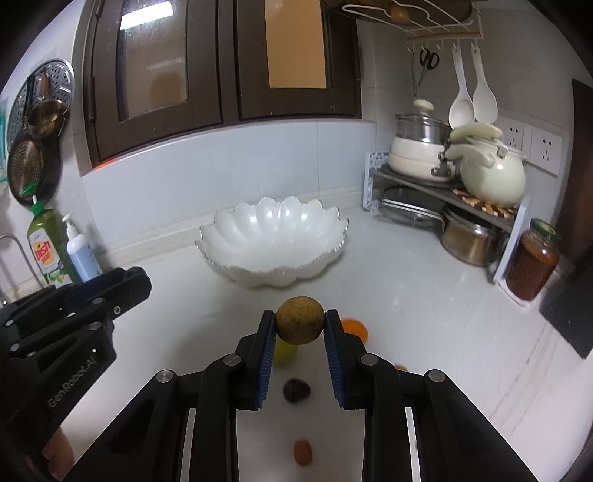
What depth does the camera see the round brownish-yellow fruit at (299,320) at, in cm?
11.0 cm
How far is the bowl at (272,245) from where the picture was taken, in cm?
47.4 cm
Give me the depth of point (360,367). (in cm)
7.2 cm
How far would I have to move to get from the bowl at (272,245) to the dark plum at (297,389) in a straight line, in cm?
31.5 cm
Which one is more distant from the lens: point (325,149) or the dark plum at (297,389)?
Point (325,149)
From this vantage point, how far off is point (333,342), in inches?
3.6 in
